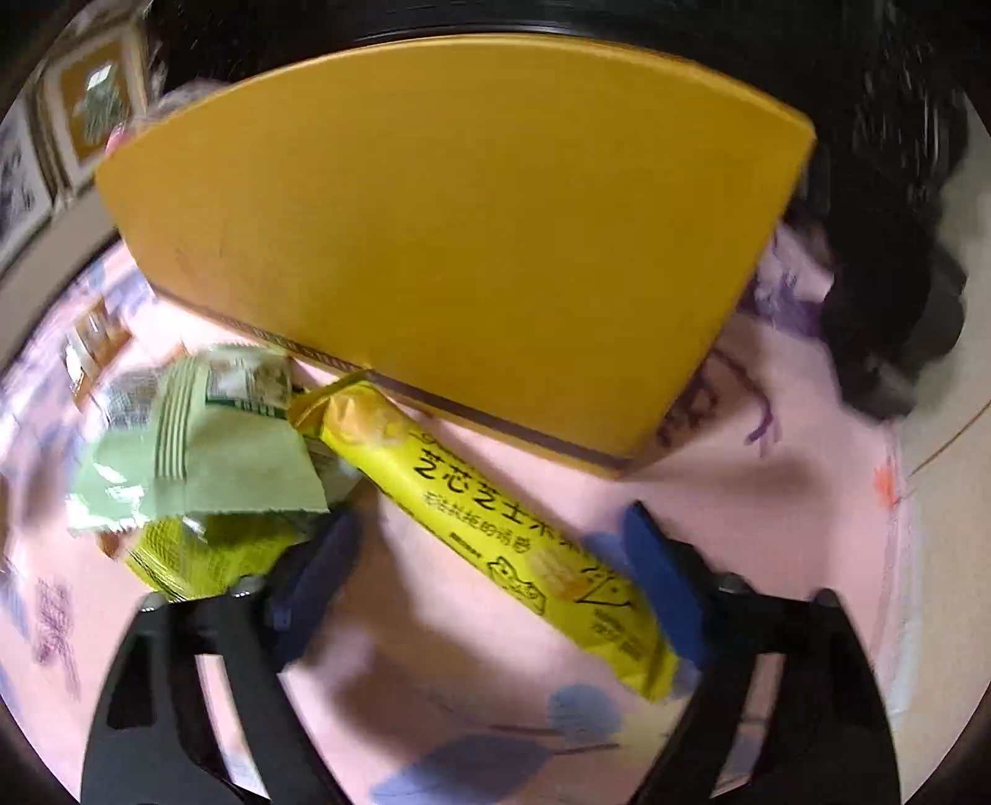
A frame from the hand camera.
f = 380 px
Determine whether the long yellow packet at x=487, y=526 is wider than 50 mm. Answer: Nope.
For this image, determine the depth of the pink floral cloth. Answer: 86 mm.
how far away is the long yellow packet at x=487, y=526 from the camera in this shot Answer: 91 mm.
